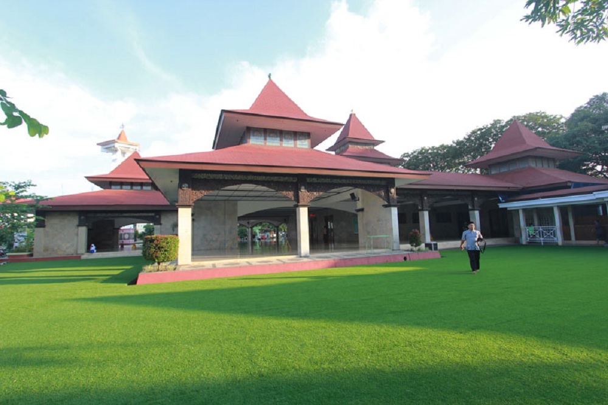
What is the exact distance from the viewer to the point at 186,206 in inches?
392

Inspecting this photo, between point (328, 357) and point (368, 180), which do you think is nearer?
point (328, 357)

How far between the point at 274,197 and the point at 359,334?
13.3 m

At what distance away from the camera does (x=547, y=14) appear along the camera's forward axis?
7332 mm

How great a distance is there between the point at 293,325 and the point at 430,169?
1250 inches

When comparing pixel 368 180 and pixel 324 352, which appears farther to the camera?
pixel 368 180

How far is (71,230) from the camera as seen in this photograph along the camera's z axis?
16.6 metres

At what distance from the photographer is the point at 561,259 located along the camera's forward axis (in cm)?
957

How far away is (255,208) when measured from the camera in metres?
17.4

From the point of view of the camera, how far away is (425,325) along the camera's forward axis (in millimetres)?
3639

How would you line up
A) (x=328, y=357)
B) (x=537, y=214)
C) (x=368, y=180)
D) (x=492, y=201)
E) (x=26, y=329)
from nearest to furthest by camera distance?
(x=328, y=357)
(x=26, y=329)
(x=368, y=180)
(x=537, y=214)
(x=492, y=201)

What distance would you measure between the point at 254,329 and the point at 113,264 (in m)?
11.8

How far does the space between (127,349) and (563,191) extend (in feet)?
63.3

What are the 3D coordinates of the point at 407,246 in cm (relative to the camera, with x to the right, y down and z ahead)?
(522, 223, 1534)

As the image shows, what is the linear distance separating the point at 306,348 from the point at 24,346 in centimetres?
318

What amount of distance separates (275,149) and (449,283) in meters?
9.13

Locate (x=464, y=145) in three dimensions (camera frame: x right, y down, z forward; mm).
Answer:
(16065, -5679, 30234)

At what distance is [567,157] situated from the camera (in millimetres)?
19797

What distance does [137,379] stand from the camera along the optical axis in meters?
2.52

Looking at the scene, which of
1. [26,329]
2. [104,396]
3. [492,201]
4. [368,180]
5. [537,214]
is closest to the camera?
[104,396]

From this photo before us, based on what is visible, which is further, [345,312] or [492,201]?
[492,201]

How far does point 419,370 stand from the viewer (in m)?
2.51

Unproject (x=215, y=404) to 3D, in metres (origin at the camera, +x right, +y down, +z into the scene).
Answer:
(-0.62, 1.41, 2.11)
